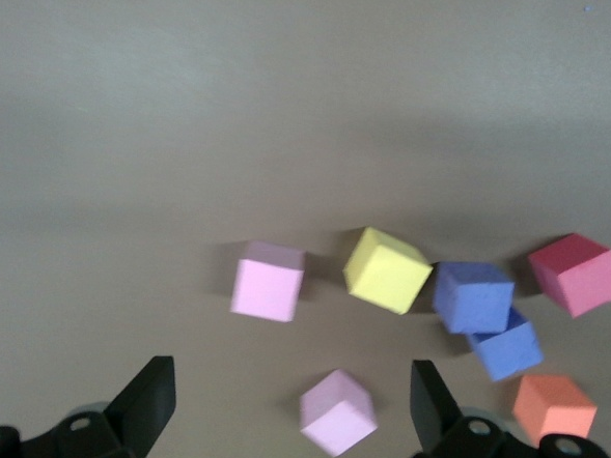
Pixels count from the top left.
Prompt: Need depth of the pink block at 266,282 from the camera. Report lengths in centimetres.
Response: 40.7

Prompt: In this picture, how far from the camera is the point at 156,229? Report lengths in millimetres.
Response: 456

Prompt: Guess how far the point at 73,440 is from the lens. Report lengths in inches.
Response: 3.9

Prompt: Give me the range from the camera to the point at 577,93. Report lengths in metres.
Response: 0.413

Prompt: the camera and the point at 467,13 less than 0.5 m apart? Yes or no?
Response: yes

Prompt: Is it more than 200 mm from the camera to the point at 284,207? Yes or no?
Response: yes

